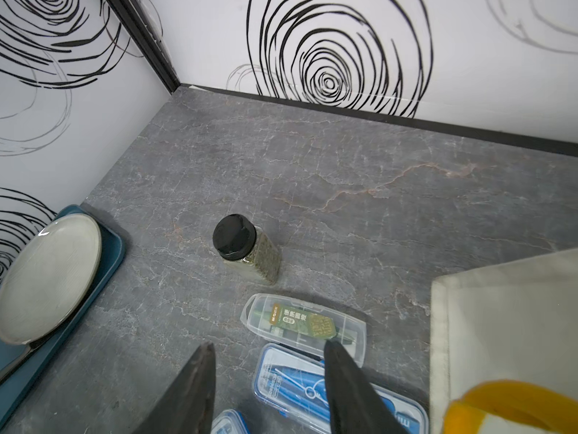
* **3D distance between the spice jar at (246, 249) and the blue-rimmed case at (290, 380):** 5 inches
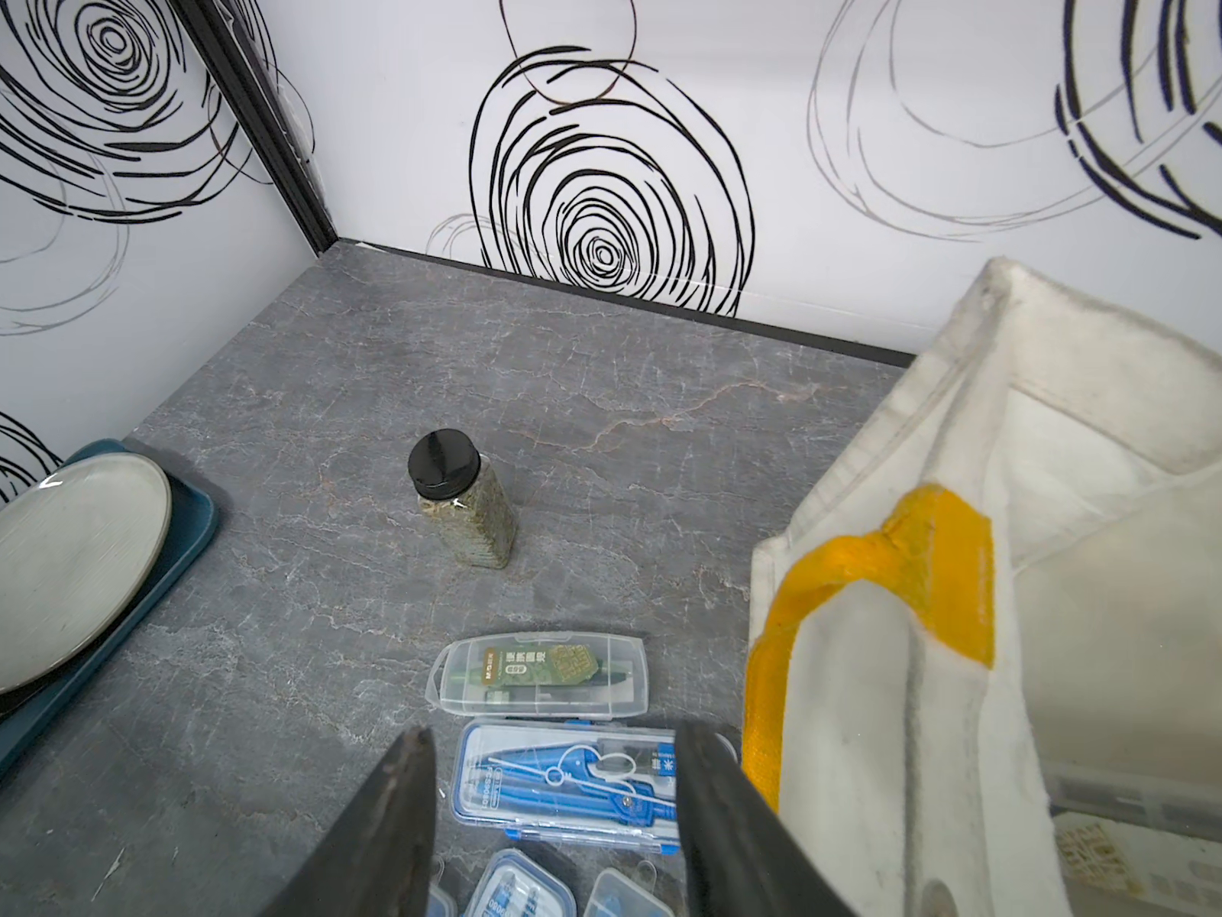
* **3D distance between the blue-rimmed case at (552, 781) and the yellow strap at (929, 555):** 9 inches
